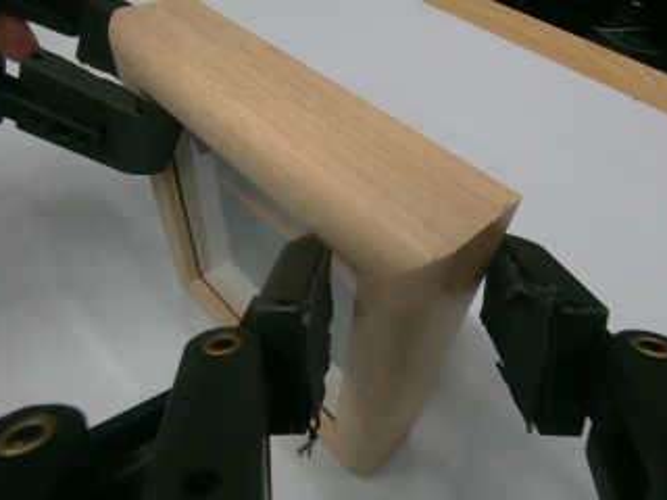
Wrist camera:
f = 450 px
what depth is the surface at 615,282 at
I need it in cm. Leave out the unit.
21.5

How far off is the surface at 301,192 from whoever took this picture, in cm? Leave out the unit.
8.6

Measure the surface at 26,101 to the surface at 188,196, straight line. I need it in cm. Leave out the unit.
5.6

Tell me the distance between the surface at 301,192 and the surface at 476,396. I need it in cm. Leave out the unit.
13.6

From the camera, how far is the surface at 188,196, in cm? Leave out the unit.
16.8

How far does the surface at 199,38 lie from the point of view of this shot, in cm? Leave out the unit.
11.7

